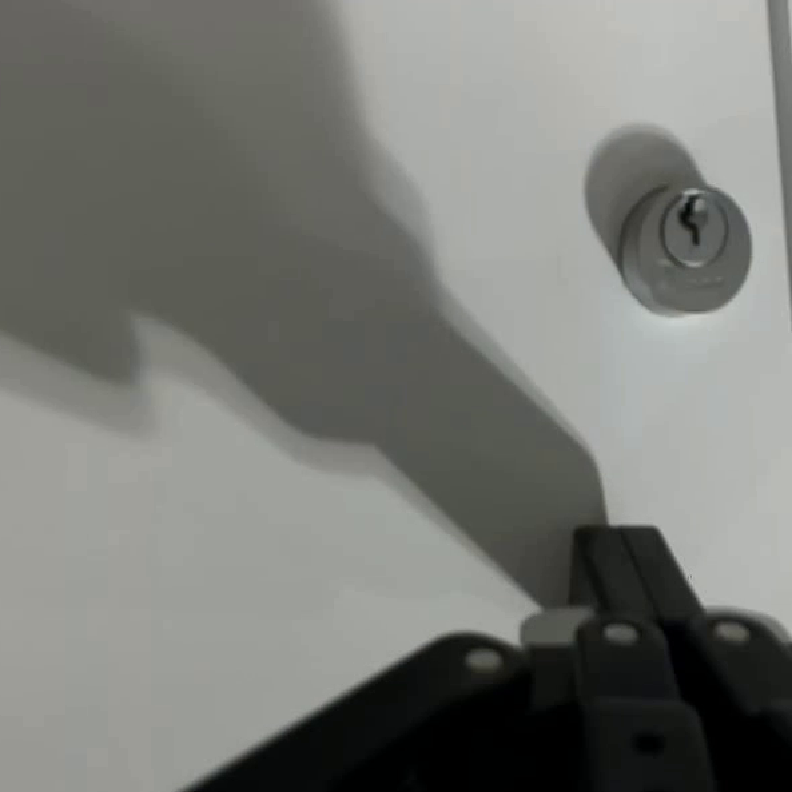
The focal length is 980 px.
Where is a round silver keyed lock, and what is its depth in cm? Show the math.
Location: (687, 229)
Edges: (685, 183), (685, 313)
Apparent size = 313 − 183 = 130 px
True size ≈ 2.3 cm
Depth = focal length × true size ÷ apparent size = 980 × 2.3 ÷ 130 = 17.3 cm
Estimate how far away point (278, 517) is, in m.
0.17
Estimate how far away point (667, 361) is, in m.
0.19
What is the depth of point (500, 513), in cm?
18.5
